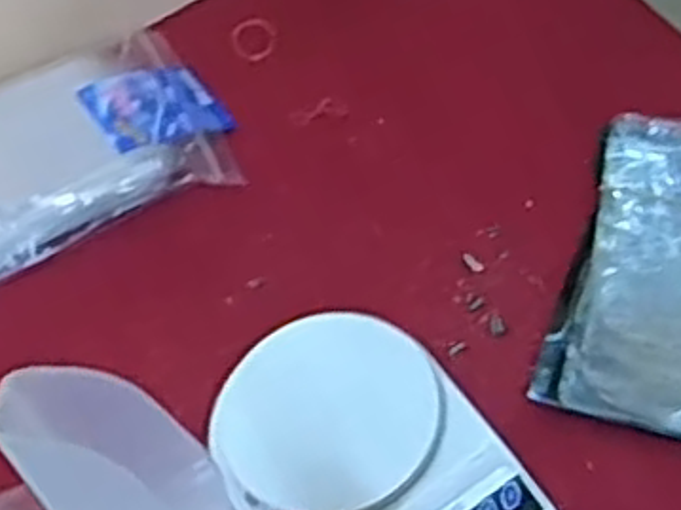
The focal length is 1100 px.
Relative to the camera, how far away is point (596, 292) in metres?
0.620

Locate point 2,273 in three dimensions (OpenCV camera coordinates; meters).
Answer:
(-0.188, 0.012, 0.685)

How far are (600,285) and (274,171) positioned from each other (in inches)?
8.64

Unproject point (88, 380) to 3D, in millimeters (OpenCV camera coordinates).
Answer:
(-81, 42, 390)

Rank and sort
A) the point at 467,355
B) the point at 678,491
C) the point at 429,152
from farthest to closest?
the point at 429,152 → the point at 467,355 → the point at 678,491

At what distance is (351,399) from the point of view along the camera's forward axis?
0.584 meters

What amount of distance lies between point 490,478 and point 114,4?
0.520 m

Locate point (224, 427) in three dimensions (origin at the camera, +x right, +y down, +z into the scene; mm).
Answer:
(-56, 89, 585)

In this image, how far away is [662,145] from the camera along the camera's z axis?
2.124 ft

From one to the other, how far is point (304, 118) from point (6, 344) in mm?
222

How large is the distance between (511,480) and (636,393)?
0.085 meters

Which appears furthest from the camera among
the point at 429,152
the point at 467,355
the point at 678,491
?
the point at 429,152

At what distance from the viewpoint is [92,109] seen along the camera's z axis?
71.8 centimetres

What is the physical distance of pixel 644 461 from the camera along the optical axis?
0.566 m

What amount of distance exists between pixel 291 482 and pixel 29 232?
0.229 m

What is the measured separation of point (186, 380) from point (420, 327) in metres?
0.132

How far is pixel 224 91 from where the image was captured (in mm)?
750

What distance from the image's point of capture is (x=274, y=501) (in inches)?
22.47

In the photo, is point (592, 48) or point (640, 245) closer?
point (640, 245)

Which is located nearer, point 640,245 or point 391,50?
point 640,245

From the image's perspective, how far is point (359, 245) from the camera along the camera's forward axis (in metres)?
0.673

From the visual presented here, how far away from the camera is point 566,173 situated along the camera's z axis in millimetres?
662
